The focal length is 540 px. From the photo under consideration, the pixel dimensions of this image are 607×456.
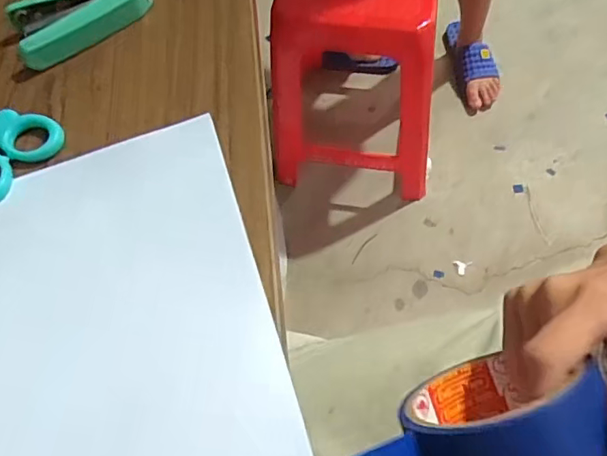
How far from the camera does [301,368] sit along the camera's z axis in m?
0.477

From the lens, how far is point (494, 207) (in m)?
1.103

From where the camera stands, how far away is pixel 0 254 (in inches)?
12.32

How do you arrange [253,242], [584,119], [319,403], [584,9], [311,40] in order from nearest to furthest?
[253,242] → [319,403] → [311,40] → [584,119] → [584,9]

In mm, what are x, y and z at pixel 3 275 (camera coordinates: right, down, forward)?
(-159, 24, 311)

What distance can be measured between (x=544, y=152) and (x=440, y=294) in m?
0.405

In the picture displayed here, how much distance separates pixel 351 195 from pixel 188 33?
773 mm

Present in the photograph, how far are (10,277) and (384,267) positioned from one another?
815mm

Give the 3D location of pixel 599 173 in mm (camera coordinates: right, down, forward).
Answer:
(644, -117, 1109)

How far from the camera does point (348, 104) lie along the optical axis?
3.998 feet

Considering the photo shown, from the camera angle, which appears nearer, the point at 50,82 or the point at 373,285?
the point at 50,82

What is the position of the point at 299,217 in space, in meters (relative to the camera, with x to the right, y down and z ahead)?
(-0.003, -0.025, 1.134)

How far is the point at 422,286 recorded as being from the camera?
41.08 inches

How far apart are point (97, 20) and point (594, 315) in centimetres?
33.1

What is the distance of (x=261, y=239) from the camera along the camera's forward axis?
11.60 inches

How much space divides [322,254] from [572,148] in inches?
23.25

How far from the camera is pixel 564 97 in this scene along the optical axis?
1180 mm

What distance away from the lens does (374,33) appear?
77.9 centimetres

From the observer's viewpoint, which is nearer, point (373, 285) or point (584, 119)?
point (373, 285)

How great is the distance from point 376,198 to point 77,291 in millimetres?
854

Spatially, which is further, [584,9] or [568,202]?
[584,9]

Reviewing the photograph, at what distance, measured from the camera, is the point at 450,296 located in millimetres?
1028

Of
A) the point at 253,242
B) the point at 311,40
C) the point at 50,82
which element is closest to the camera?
the point at 253,242
